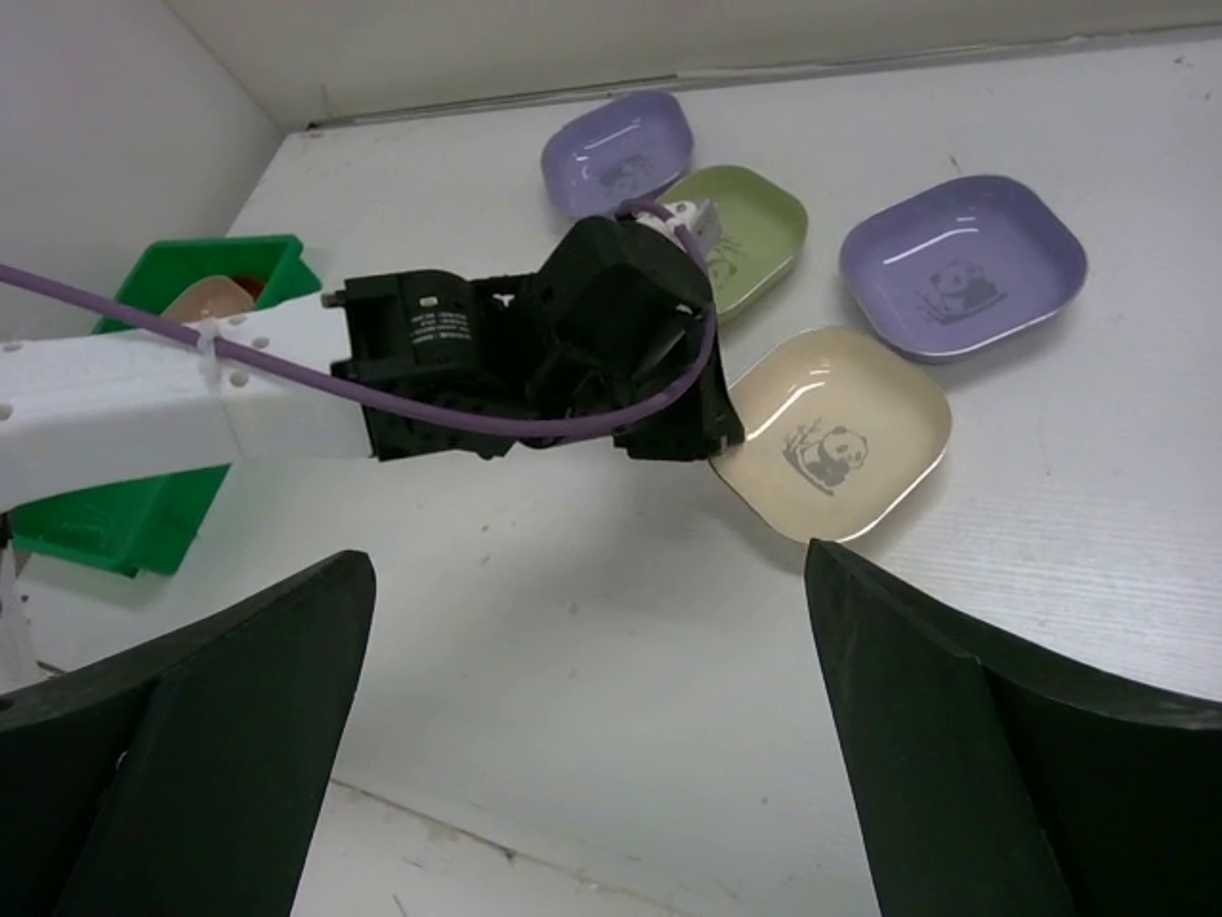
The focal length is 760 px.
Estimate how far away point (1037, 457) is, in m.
0.47
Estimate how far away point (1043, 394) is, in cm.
49.1
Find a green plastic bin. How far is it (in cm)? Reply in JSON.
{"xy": [134, 526], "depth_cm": 64.9}
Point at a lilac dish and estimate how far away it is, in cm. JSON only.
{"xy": [969, 262], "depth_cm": 54.9}
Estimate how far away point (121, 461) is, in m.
0.31
